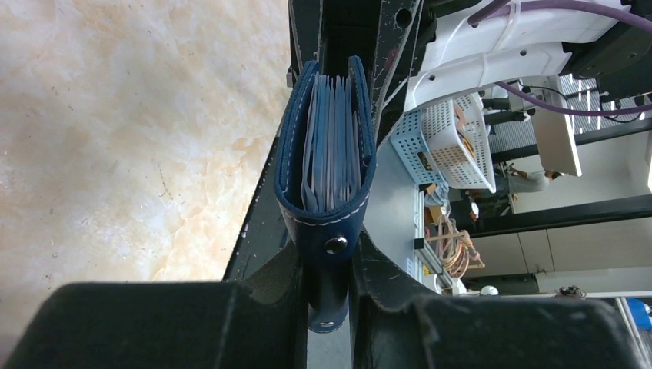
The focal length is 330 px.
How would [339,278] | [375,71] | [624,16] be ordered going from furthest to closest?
1. [624,16]
2. [375,71]
3. [339,278]

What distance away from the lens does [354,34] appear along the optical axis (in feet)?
0.618

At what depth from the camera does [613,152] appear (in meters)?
4.209

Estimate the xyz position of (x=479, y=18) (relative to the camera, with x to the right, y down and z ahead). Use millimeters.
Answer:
(133, -149, 296)

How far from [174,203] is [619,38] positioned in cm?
43.8

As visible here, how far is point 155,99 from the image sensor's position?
29.9 centimetres

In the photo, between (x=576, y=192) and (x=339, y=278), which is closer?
(x=339, y=278)

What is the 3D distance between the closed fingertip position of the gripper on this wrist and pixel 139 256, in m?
0.191

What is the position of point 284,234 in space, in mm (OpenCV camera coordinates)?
(-58, 62, 415)

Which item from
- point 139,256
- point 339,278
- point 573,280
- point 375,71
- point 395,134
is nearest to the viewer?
point 339,278

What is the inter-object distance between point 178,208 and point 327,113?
240 mm

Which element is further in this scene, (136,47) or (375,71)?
(136,47)

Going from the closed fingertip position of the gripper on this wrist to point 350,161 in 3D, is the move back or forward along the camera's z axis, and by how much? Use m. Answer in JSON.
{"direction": "back", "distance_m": 0.056}

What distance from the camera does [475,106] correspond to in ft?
3.336

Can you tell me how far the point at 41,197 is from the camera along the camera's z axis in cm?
21.3

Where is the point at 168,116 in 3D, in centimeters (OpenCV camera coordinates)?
(-15.2, -6.4, 30.9)

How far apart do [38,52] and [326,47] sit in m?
0.204

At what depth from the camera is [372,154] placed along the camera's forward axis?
0.303 ft

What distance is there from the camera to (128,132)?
0.891 feet

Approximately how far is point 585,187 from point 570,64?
194.93 inches

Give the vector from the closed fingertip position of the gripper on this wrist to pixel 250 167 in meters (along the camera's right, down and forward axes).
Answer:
(-0.096, -0.040, 0.242)

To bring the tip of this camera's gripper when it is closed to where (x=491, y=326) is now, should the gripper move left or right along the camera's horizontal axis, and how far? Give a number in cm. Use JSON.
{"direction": "right", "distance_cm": 1.6}

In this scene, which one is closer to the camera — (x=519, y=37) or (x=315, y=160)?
(x=315, y=160)

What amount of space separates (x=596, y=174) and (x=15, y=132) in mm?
5432

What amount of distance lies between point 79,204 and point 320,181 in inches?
8.83

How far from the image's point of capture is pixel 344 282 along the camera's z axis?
0.114 meters

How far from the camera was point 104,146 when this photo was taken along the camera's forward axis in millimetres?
253
